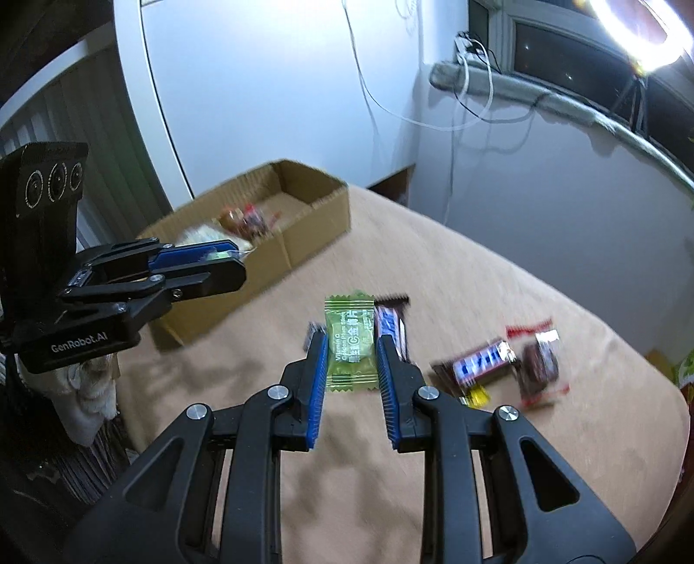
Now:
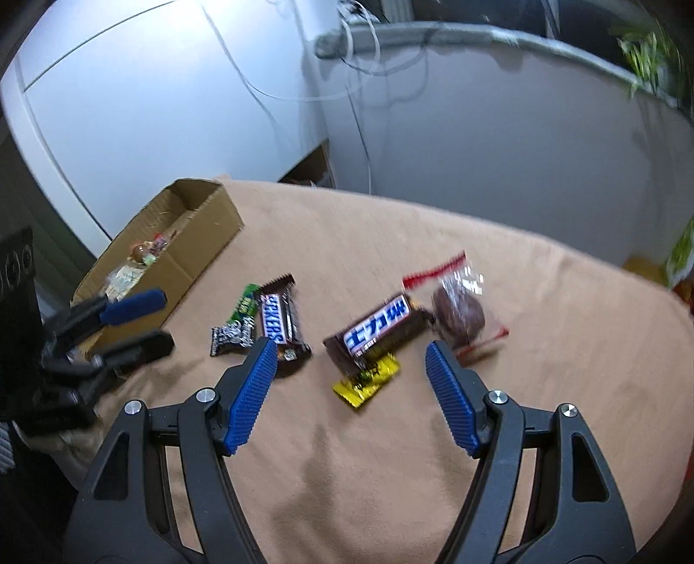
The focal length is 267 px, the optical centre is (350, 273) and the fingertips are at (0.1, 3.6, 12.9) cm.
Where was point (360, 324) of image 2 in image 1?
[467, 358]
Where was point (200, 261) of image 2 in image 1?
[302, 251]
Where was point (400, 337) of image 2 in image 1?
[494, 376]
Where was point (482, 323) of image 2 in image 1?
[554, 379]
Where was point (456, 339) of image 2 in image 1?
[538, 387]
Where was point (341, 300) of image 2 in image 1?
[445, 329]
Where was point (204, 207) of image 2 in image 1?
[328, 202]
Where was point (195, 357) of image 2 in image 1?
[285, 346]
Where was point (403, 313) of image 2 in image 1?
[503, 357]
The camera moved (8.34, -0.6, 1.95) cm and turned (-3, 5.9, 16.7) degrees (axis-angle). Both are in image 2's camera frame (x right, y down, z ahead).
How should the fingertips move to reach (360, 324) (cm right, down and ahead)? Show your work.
Match in image 1: (467, 358)
Lens distortion: too large to triangulate
Depth by eye ≈ 18.8 cm
Right of the camera = (x − centre x) × depth / focal length = (360 − 350) × 18.8 / 267 = 0.7 cm
Down from the camera = (y − centre y) × depth / focal length = (324 − 273) × 18.8 / 267 = 3.6 cm
From the fingertips = (right, down, depth) − fingertips = (0.7, 3.6, 18.8) − (0.1, 3.6, 12.9) = (0.6, 0.0, 5.9) cm
Would closing now pinch that exact spot? no
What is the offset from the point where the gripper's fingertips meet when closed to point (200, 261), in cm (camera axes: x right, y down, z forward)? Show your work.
Match in image 1: (302, 251)
Lens distortion: too large to triangulate
Depth by eye ≈ 27.1 cm
Right of the camera ≈ -17.3 cm
Down from the camera ≈ -1.4 cm
From the fingertips = (right, down, depth) − fingertips = (-17.3, -1.4, 27.1) − (0.1, 3.6, 12.9) = (-17.4, -5.0, 14.2) cm
Would closing now pinch that exact spot? no
